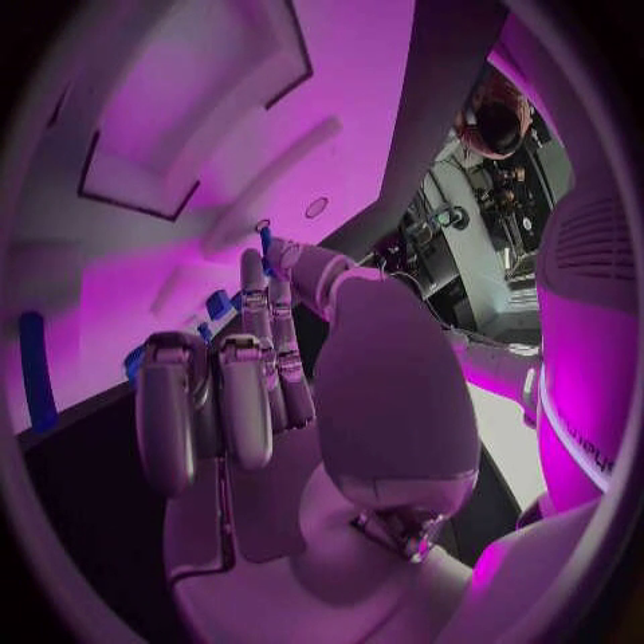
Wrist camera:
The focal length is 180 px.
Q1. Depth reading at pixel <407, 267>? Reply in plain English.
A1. The camera is separated from pixel <407, 267> by 56.4 centimetres.

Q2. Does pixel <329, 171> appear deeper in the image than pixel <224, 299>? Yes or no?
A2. No.

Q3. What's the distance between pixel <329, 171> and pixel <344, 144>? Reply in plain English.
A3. From pixel <329, 171> to pixel <344, 144> it is 2.1 centimetres.

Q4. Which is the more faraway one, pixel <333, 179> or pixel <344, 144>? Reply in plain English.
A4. Checking pixel <333, 179> against pixel <344, 144>, the farther from the camera turns out to be pixel <333, 179>.

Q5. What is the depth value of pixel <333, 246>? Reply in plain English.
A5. The photo places pixel <333, 246> at a depth of 29.8 centimetres.

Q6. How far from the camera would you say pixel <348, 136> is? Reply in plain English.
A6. The depth of pixel <348, 136> is 9.5 centimetres.

